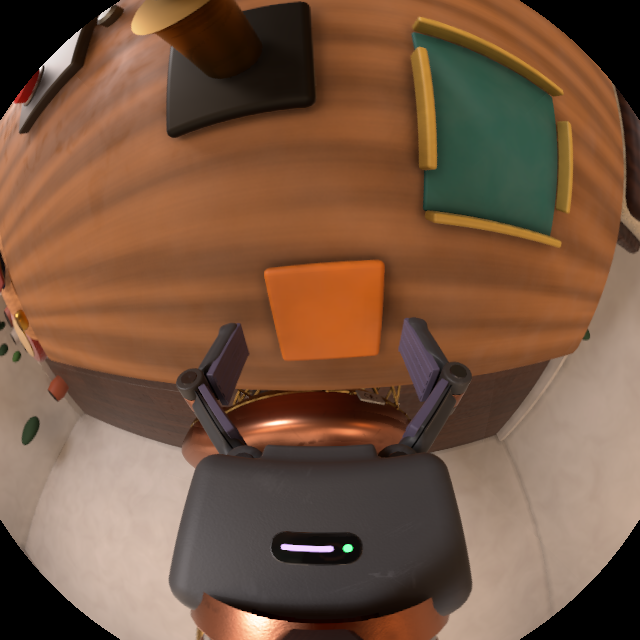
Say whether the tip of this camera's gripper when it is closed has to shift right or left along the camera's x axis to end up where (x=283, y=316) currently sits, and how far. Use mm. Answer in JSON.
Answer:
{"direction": "left", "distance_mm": 26}

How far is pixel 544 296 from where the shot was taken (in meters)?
0.142

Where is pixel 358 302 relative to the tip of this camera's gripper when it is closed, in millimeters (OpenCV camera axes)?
(23, -21, 7)

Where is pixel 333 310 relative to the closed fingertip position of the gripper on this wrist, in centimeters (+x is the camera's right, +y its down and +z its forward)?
(0.7, -1.6, 1.0)

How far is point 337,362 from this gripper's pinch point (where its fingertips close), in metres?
0.053

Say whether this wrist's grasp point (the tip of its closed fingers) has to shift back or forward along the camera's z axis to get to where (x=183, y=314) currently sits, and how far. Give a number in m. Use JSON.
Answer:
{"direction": "forward", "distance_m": 0.022}

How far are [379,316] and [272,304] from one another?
2.80 inches

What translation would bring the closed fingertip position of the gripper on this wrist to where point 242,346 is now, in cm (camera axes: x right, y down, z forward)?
(-4.9, 0.6, -0.4)

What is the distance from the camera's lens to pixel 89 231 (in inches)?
4.45

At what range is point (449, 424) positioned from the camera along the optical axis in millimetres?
1751

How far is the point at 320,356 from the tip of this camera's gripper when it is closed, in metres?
0.036

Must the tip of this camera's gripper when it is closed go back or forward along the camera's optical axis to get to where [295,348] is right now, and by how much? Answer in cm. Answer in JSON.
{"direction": "forward", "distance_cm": 2.8}

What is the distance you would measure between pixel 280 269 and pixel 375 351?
0.090 meters

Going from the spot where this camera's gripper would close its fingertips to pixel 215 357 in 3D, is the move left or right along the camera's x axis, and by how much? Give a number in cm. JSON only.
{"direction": "left", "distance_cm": 5.3}

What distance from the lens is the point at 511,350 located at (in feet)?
0.583

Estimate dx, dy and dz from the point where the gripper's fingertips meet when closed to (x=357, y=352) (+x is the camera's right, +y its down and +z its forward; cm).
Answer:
(2.6, 1.4, 2.9)

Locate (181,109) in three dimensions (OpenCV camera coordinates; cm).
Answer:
(-7.8, -11.9, 7.1)

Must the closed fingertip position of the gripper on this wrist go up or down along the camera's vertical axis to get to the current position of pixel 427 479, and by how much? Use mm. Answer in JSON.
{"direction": "down", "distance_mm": 29}

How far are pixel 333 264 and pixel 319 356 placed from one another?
71 millimetres

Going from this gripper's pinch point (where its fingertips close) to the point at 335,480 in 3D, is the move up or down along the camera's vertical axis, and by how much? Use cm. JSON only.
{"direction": "down", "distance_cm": 2.8}
